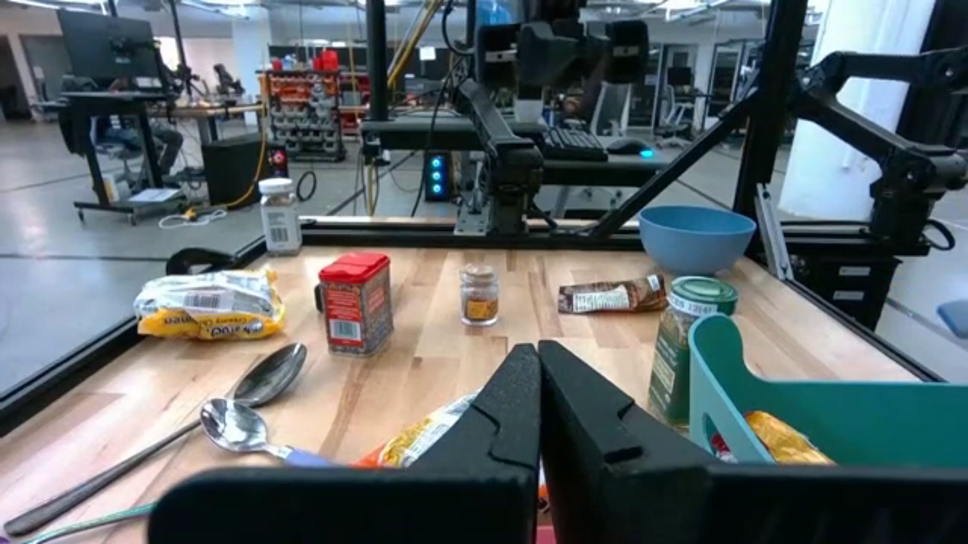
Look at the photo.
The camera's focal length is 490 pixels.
Input: Determine if the end effector, advanced 20 centimeters along its pointing direction, would still be short of the spoon handle at [41, 514]. Write 1 for yes and 0 for no.
Output: 0
Input: Determine the lateral and vertical displacement of the end effector required to align it with the spoon handle at [41, 514] in the gripper's frame. Answer in cm.
Output: Left 27.2 centimeters, down 17.2 centimeters
